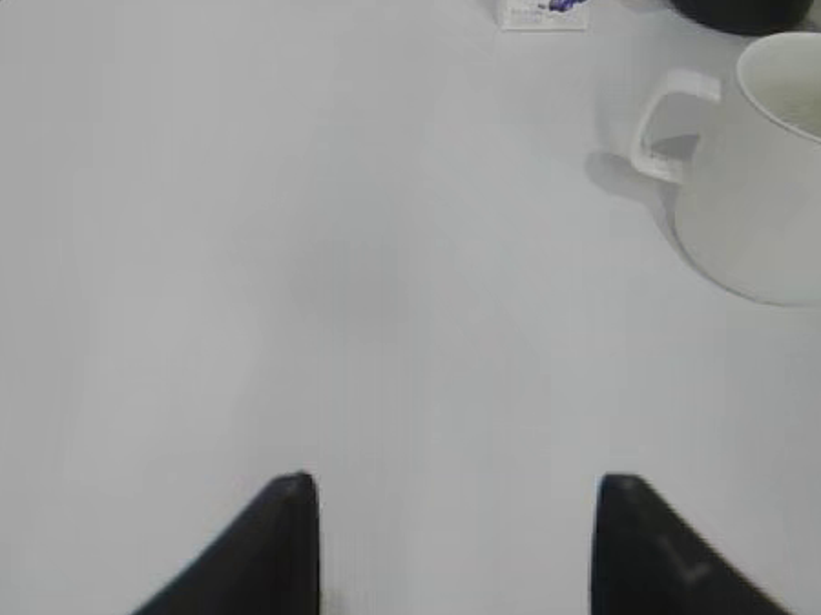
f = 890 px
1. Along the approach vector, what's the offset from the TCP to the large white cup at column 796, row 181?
That'd be 9.7 inches.
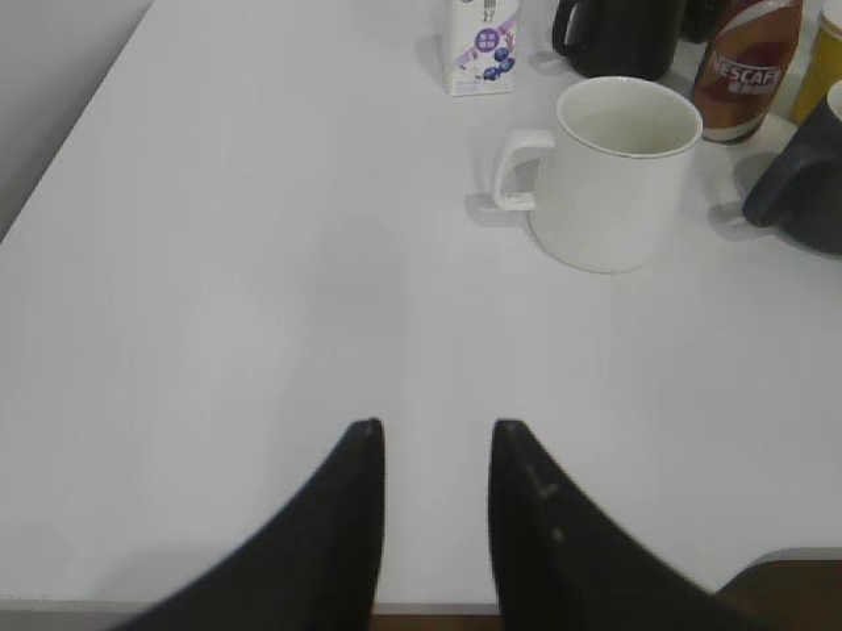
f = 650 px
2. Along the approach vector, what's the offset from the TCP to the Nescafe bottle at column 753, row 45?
That'd be 14.6 inches.
